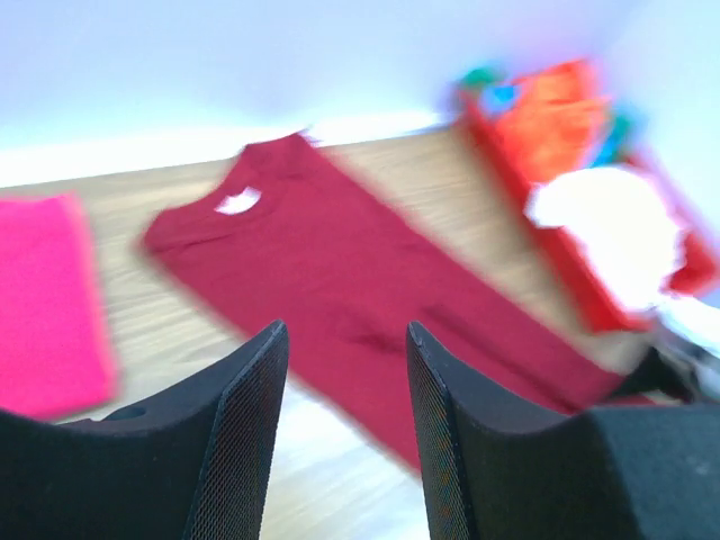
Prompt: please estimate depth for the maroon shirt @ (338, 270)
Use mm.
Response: 522 millimeters

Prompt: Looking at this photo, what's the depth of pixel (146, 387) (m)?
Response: 0.402 meters

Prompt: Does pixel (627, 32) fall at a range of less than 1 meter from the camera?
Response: Yes

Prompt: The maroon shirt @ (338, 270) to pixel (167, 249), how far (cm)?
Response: 18.8 centimeters

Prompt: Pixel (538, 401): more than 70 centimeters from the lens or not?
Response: No

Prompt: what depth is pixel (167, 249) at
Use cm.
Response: 46.2 centimeters

